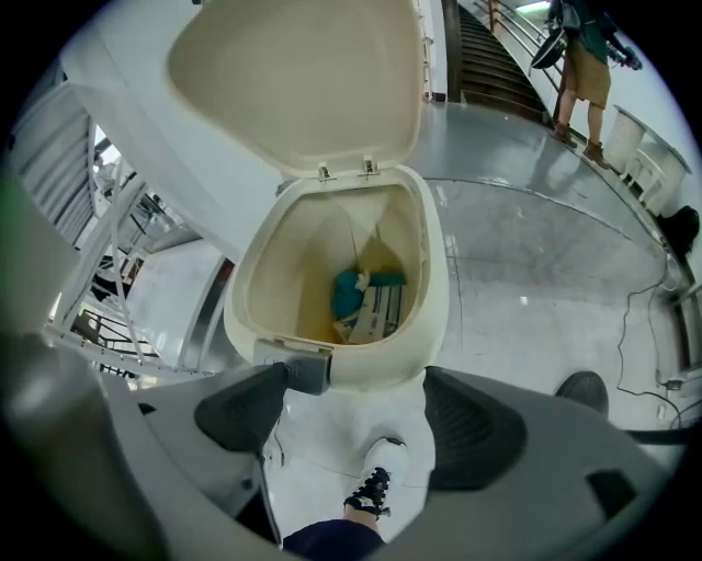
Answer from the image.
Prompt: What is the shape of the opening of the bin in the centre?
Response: Roughly square with rounded corners

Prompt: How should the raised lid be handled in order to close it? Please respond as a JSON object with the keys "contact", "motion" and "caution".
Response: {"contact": "the free edge of the lid, opposite the hinges", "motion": "swing it forward and down about its hinges until it rests on the rim", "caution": "keep the gripper fingers clear of the rim and move gently to avoid straining the hinges"}

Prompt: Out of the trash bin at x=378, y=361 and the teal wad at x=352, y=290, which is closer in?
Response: trash bin

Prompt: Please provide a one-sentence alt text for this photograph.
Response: A gripper is positioned over an open cream-coloured bin containing some discarded items, with a person standing near a staircase in the background.

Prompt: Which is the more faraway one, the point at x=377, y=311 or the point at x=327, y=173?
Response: point at x=377, y=311

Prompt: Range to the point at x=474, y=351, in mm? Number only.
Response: 403

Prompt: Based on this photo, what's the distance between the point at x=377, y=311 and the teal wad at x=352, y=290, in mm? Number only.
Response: 82

